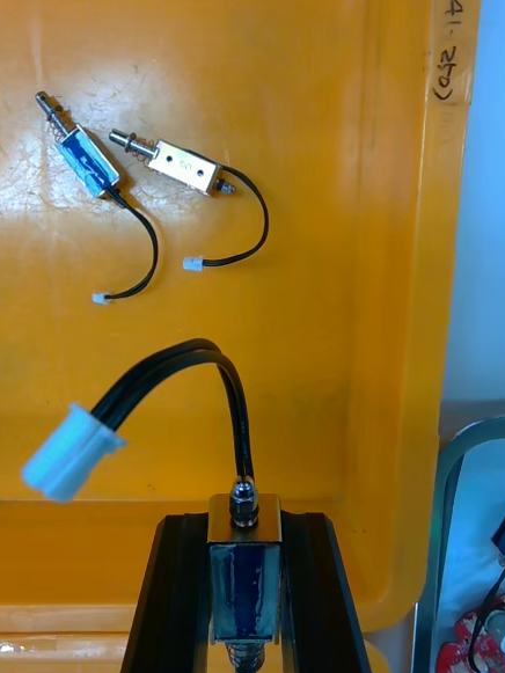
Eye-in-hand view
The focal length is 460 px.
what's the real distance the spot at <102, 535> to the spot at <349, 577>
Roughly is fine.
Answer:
approx. 123 mm
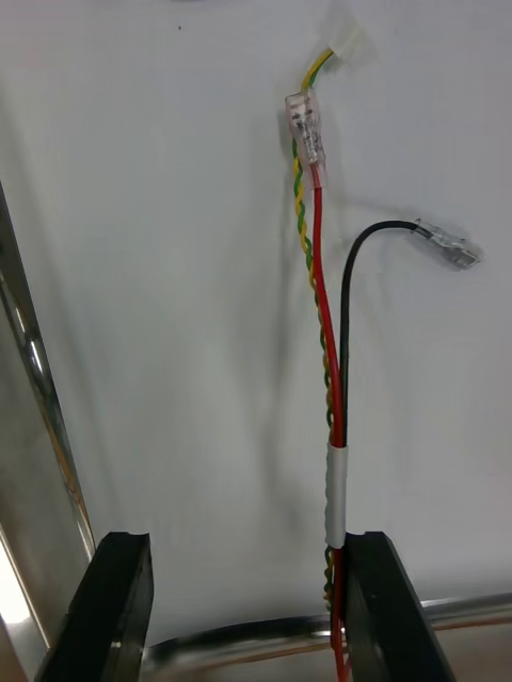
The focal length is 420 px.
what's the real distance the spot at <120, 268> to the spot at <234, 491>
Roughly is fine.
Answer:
approx. 85 mm
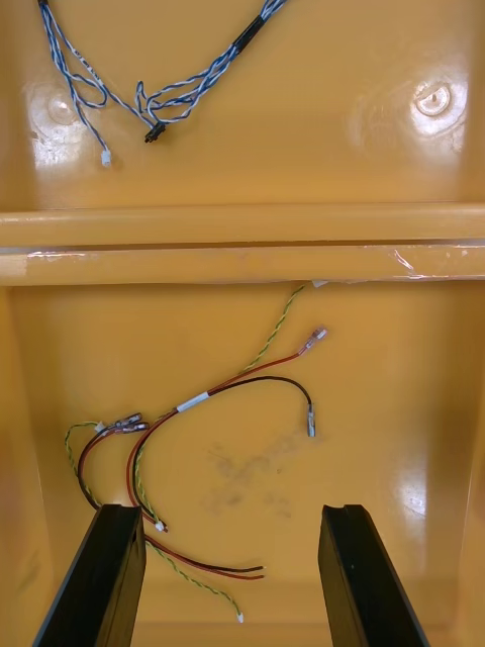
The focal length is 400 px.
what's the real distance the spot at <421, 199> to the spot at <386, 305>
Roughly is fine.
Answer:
approx. 65 mm
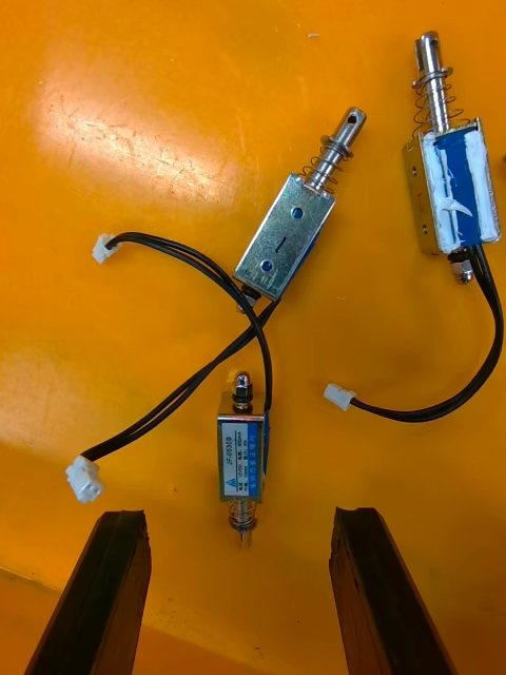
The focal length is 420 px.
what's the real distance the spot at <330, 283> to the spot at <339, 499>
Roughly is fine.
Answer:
approx. 72 mm
